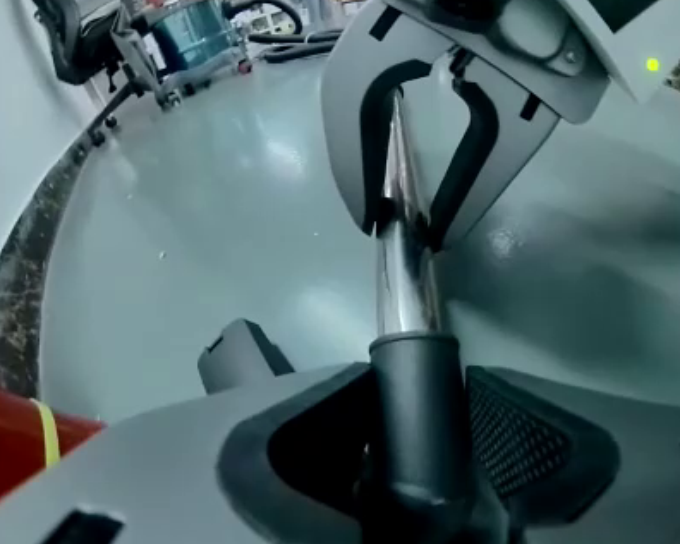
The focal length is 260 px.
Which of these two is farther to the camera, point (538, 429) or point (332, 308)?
point (332, 308)

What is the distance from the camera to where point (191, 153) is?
0.460 meters

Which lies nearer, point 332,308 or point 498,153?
point 498,153

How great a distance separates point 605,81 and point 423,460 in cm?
16.5

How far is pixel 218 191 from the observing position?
0.338m

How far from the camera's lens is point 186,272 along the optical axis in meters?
0.261

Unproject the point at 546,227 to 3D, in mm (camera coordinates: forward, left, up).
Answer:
(170, -173, 36)

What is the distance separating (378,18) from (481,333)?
178 millimetres

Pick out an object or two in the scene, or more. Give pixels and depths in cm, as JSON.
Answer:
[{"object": "dark grey end sleeve", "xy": [419, 400], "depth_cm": 8.5}]

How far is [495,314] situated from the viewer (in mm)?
150

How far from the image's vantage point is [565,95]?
0.063 meters

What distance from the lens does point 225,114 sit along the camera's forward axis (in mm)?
563

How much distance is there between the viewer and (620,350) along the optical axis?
0.103m

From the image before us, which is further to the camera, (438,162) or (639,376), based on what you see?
(438,162)

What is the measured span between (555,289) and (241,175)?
0.381m

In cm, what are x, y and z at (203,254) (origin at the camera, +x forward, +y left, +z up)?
(26.8, 14.2, 1.5)

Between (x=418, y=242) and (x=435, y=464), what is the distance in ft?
0.331

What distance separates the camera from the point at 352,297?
191 millimetres
